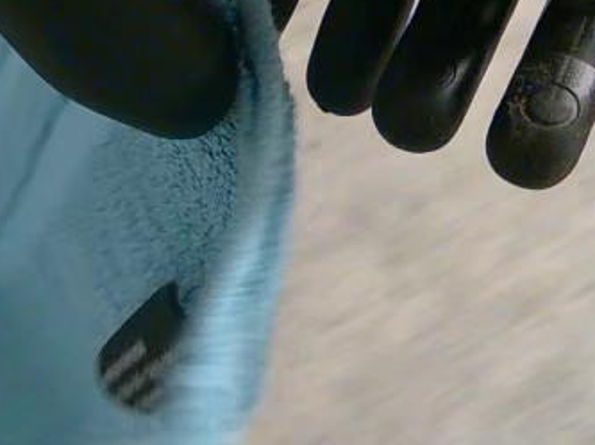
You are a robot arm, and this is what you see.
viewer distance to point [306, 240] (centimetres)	60.3
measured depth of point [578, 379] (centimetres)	63.3
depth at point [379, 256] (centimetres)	61.5
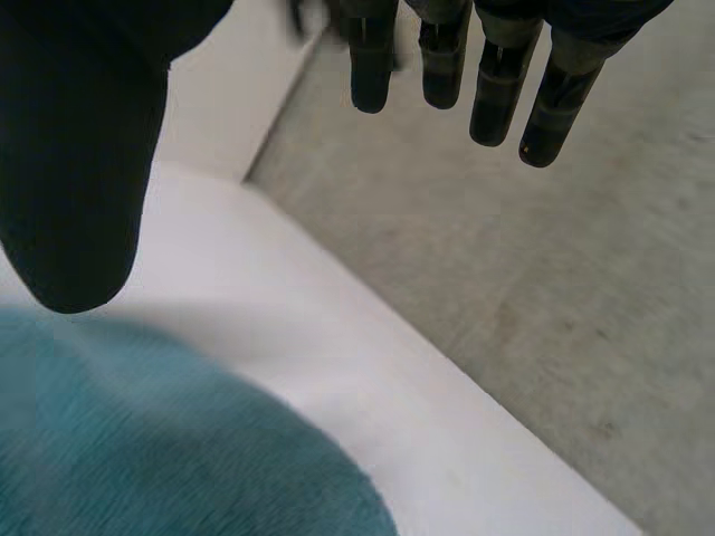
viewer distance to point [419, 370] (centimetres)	59.1
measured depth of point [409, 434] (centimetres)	43.8
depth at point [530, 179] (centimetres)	63.5
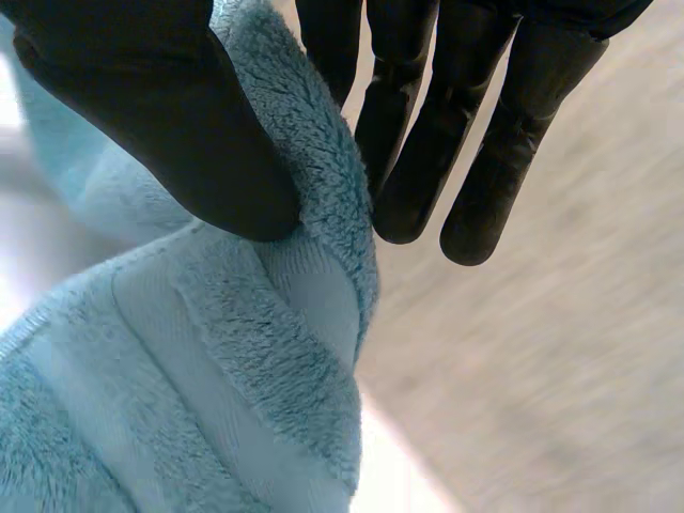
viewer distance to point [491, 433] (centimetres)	55.3
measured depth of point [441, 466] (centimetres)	57.9
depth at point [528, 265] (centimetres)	55.2
